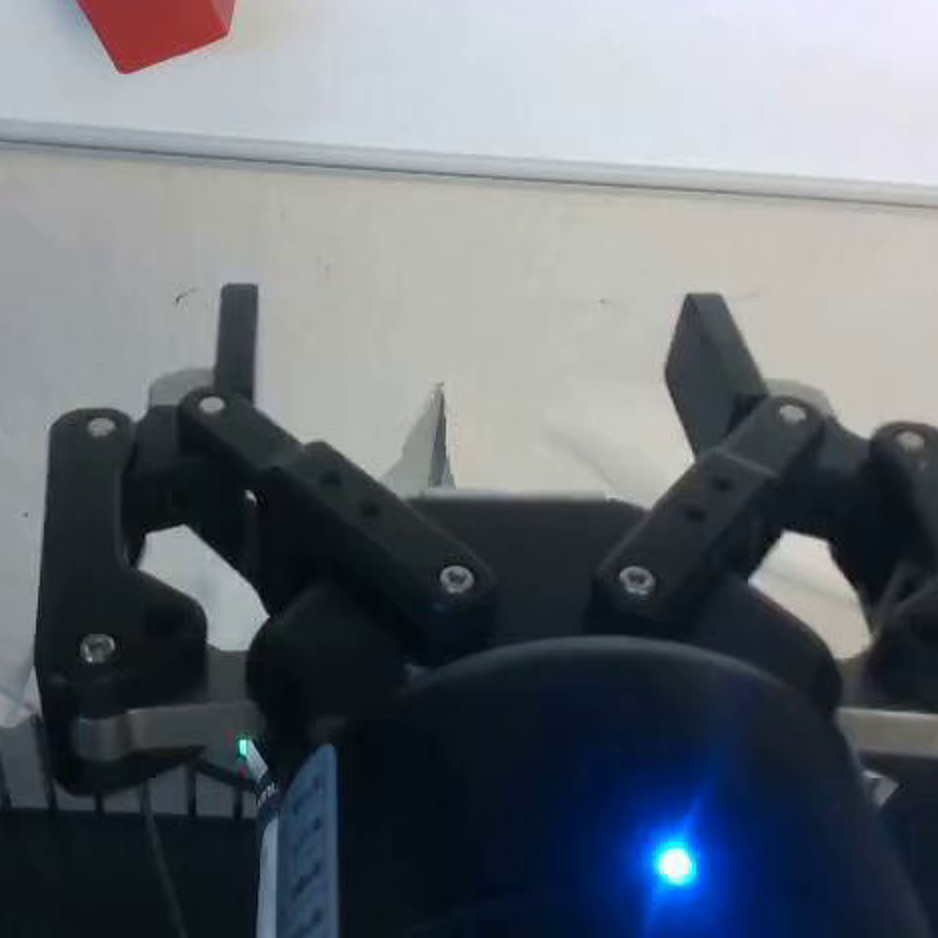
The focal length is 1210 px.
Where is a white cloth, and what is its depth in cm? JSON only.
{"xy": [39, 379], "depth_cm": 70.2}
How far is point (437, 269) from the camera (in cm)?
63.7
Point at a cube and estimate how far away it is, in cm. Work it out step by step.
Pixel: (159, 19)
Opposite edges: (93, 26), (231, 26)
Span in pixels = 231 - 93 = 138 px
Physical span ~ 5.4 cm
Distance = focal length * physical span / span in pixels = 1210 * 5.4 / 138 = 47.3 cm
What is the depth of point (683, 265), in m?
0.63
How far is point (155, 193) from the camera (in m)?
0.61
